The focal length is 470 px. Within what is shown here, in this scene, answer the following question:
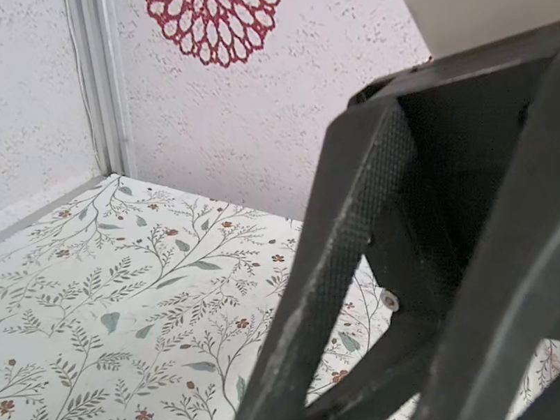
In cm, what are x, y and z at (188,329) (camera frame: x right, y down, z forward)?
(-9.4, 12.2, 51.7)

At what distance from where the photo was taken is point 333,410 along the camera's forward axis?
9.2cm

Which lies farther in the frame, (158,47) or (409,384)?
(158,47)

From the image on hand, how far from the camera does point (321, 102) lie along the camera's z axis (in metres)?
0.692

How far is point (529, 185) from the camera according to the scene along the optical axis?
6.6 centimetres

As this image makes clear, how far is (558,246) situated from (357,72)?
2.049 ft

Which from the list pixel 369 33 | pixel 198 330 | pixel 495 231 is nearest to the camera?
pixel 495 231

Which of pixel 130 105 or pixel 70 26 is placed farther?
pixel 130 105

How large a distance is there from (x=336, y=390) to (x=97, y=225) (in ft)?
2.099

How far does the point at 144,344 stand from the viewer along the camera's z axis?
500 millimetres

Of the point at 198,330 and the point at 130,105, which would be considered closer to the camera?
the point at 198,330

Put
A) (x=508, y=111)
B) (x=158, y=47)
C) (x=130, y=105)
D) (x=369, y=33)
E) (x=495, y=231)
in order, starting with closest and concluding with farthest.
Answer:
(x=495, y=231) < (x=508, y=111) < (x=369, y=33) < (x=158, y=47) < (x=130, y=105)

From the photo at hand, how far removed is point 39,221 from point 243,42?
35.0cm

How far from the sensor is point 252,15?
0.681 m

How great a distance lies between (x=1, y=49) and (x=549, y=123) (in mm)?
733

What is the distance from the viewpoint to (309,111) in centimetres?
70.4

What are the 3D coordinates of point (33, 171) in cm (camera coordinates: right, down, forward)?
(-33.2, -4.3, 74.8)

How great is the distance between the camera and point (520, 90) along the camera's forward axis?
0.285ft

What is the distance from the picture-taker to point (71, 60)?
0.777 meters

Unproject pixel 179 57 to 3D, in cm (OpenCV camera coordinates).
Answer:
(-13.5, -19.9, 75.3)

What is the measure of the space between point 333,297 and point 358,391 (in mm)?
23

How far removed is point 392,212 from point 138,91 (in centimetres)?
75.2

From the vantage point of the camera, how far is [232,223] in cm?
70.4
